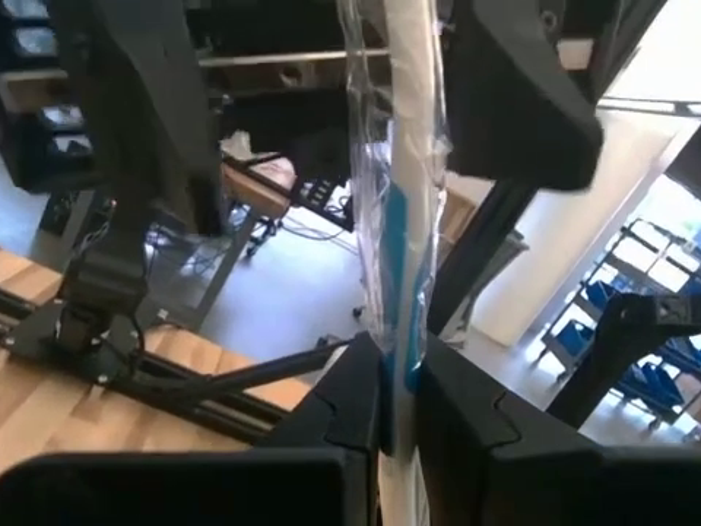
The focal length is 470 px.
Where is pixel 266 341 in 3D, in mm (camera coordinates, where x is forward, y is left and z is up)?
(2493, 442, -411)

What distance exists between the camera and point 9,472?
3.5 centimetres

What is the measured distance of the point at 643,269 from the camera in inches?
179.95

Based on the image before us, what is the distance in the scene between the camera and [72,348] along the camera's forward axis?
1.806 ft

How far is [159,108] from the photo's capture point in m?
0.077

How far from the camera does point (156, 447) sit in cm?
53.6

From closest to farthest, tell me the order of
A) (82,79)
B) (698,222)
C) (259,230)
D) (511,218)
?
(82,79)
(511,218)
(259,230)
(698,222)

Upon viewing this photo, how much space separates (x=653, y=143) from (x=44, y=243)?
4.682 metres

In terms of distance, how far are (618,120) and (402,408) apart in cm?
496.5

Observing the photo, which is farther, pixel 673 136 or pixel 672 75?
pixel 673 136

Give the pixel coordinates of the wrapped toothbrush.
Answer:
[397,205]

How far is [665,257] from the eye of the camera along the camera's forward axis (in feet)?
14.860

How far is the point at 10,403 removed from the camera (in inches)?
19.24

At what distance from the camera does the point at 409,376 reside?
8.4 cm

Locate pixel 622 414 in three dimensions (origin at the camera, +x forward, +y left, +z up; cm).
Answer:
(445.4, -260.4, -144.4)

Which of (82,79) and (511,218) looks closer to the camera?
(82,79)

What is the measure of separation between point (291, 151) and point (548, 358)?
5.271m

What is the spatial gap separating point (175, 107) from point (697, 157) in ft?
18.492
